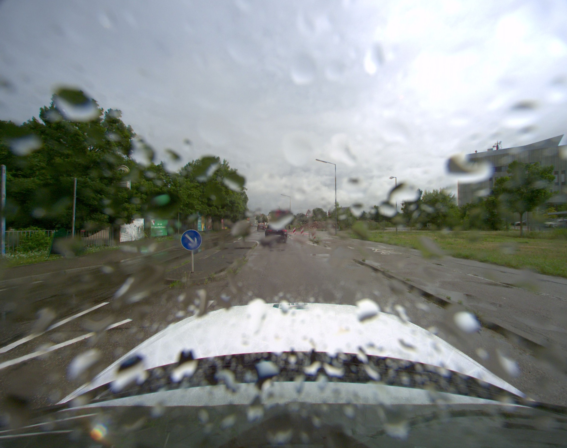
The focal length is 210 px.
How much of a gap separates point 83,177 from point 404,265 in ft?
55.9

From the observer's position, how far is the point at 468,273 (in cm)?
561

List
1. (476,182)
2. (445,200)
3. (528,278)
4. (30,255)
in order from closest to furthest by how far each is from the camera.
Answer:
(528,278) → (30,255) → (445,200) → (476,182)

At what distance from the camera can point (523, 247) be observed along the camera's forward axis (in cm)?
1059

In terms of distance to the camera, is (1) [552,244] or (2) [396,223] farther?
(2) [396,223]

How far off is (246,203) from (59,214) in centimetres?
5643

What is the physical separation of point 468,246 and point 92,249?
2026 cm

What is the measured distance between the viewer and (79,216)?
11.7 m

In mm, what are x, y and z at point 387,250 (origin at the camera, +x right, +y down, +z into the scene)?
(4835, 1334, 10241)

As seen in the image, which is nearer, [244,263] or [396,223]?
[244,263]

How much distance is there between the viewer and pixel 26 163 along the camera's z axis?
10932 mm

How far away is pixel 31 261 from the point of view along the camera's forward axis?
806 centimetres

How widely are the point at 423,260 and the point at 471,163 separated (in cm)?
9117

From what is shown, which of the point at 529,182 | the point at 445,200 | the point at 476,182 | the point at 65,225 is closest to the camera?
the point at 65,225

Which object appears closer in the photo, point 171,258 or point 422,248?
point 171,258

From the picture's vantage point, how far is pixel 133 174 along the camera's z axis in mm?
14681

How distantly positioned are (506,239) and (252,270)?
19975 mm

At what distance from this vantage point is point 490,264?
6666mm

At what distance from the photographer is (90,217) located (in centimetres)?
1245

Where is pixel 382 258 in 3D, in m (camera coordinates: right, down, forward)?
(3.68, 1.37, 8.24)

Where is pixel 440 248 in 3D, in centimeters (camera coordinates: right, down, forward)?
(731, 119, 1011)

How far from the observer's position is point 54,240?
9248 mm

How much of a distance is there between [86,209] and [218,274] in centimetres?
1115
